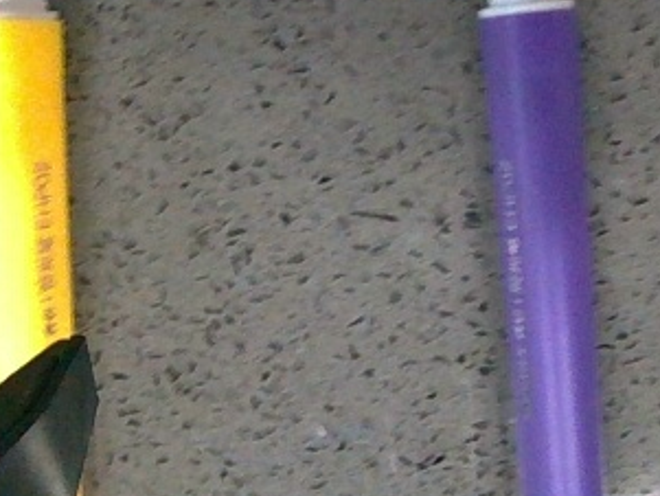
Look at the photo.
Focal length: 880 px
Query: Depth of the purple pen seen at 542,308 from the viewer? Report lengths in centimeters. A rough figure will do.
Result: I'd say 14 centimeters.
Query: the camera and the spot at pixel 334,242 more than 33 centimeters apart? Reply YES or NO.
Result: NO.
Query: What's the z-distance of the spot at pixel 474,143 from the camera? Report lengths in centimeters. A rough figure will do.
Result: It's about 15 centimeters away.
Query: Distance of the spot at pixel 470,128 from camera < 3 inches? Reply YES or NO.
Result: NO.
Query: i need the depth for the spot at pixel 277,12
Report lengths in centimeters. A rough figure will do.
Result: The spot at pixel 277,12 sits about 15 centimeters away.
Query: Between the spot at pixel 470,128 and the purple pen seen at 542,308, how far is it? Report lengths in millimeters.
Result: Approximately 33 millimeters.
